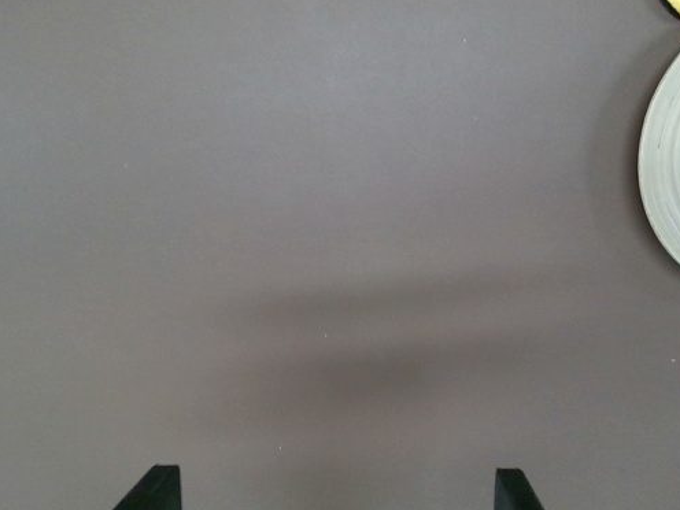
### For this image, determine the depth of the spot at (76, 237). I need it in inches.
23.6

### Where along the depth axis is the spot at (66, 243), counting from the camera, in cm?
60.2

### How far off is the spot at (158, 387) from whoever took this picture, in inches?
24.6

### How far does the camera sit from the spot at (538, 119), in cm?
53.3

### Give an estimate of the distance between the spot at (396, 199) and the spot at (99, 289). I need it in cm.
34.6

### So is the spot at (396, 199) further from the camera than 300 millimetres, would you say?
yes

